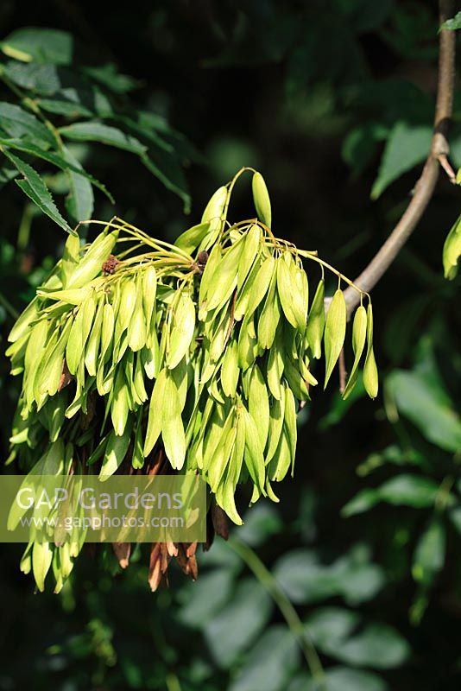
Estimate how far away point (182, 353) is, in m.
1.23
